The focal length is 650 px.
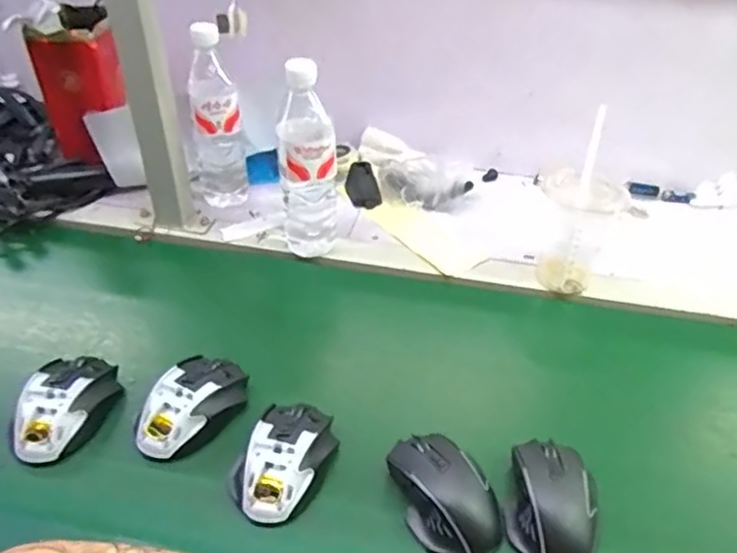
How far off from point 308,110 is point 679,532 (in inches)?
21.39

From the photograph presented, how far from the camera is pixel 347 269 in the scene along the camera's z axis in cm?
79.2

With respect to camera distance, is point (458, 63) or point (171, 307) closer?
point (171, 307)

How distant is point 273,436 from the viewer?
549 millimetres

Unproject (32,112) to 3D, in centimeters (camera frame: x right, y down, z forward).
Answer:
(-51.1, -24.7, 104.0)

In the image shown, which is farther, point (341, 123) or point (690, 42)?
point (341, 123)

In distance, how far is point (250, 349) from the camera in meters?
0.784

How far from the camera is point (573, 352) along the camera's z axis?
2.504 ft

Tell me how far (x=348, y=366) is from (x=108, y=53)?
481 millimetres

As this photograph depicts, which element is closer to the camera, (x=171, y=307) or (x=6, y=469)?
(x=6, y=469)

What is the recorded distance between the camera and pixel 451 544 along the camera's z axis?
49.3 centimetres

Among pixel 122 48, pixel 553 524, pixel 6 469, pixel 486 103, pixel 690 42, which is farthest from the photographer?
pixel 486 103

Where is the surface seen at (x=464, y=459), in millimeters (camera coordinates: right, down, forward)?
(83, 156, 537)

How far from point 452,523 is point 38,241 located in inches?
24.94

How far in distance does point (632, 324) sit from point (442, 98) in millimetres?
433

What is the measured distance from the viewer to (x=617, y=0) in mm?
831

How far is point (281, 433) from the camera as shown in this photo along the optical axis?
0.552 meters

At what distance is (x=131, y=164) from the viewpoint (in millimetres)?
889

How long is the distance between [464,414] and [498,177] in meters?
0.387

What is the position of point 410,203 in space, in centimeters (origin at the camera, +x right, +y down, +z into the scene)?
(6.0, -9.8, 89.9)

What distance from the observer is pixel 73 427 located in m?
0.574

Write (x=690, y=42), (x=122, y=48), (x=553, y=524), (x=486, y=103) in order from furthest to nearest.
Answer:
(x=486, y=103), (x=690, y=42), (x=122, y=48), (x=553, y=524)

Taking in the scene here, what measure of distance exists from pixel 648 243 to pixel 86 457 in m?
0.711
